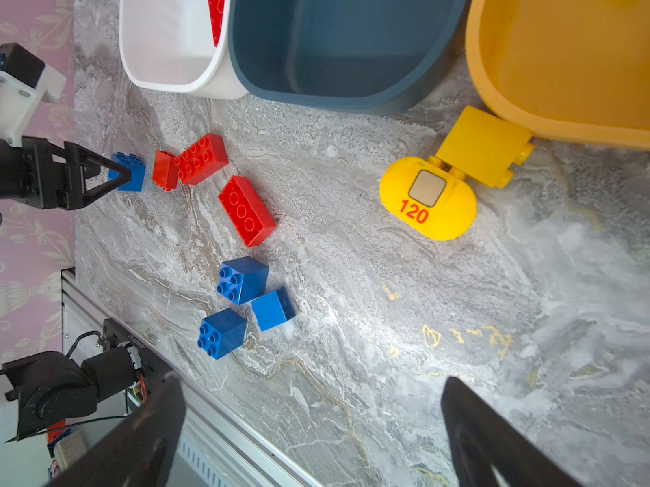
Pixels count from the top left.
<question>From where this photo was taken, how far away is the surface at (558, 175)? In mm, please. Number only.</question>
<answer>176</answer>
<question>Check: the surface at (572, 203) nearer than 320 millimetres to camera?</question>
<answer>Yes</answer>
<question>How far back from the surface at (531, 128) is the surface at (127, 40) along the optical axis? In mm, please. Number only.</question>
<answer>145</answer>
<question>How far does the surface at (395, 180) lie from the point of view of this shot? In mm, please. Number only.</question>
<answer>191</answer>
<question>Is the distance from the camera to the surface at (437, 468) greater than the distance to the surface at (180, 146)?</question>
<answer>No</answer>
